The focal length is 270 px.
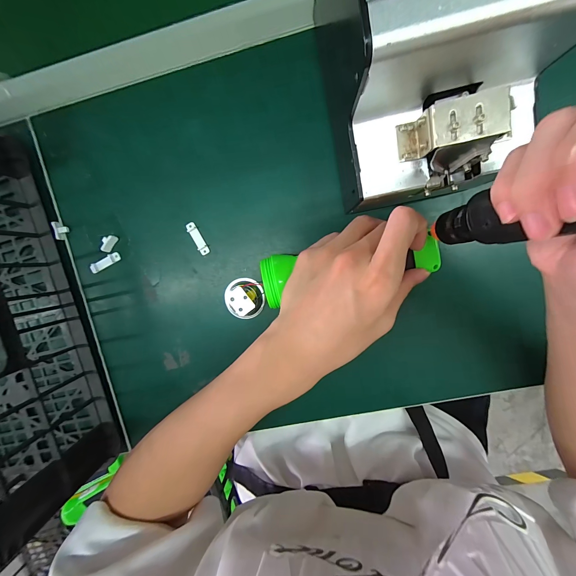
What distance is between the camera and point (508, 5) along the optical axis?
0.12m

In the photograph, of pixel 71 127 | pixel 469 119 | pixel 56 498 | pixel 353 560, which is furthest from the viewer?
pixel 71 127

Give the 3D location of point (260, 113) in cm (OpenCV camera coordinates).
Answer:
(-2.9, -18.1, 27.6)

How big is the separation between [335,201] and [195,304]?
18.7 cm

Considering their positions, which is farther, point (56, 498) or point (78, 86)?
point (78, 86)

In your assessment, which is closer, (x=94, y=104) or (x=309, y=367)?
(x=309, y=367)

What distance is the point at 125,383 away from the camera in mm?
324

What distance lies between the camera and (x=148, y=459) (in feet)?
0.80

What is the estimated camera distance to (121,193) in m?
0.28

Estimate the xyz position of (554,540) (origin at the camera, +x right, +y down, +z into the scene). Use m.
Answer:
(0.222, 0.210, 0.221)

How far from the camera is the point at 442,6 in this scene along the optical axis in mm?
118

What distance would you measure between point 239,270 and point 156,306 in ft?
0.35

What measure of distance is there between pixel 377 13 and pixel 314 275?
5.71 inches

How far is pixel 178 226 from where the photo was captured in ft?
0.93

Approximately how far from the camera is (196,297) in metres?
0.29

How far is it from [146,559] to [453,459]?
0.33m

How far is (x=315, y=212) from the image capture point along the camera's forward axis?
278mm

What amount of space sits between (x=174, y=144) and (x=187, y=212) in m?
0.07

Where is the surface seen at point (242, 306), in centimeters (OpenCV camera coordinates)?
(-4.6, 1.9, 26.8)

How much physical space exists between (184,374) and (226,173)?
9.03 inches

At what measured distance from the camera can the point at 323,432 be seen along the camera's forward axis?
1.139 feet

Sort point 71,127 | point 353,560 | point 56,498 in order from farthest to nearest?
1. point 71,127
2. point 56,498
3. point 353,560

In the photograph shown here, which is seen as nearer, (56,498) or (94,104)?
(56,498)
